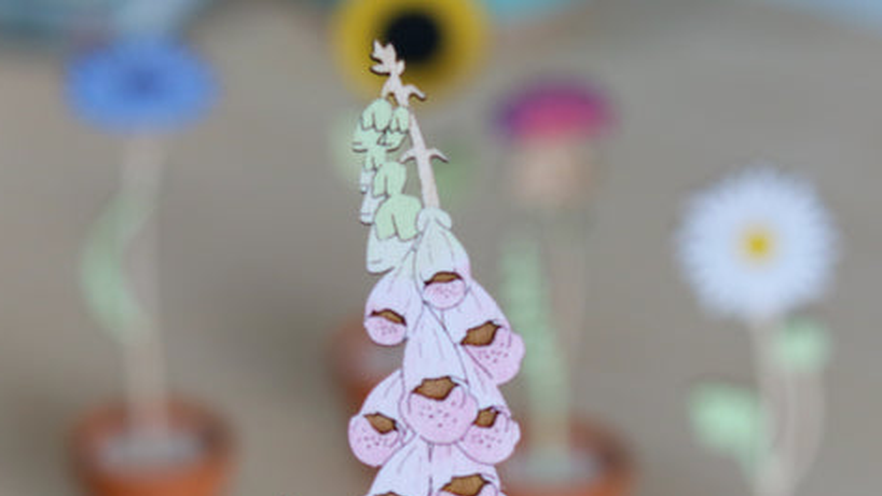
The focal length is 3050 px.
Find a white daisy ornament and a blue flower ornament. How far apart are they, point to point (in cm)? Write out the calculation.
White daisy ornament: at (757, 245), depth ≈ 70.0 cm
Blue flower ornament: at (140, 84), depth ≈ 72.5 cm
Difference in the image plane ≈ 15.0 cm
Depth difference = 72.5 - 70.0 = 2.5 cm
Total distance = sqrt(difference in the image plane^2 + depth difference^2) = sqrt(15.0^2 + 2.5^2) = 15.2 cm
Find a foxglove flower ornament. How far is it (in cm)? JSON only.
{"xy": [420, 413], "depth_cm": 45.0}
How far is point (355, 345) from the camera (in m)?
0.83
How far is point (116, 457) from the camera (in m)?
0.77
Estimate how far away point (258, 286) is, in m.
0.90
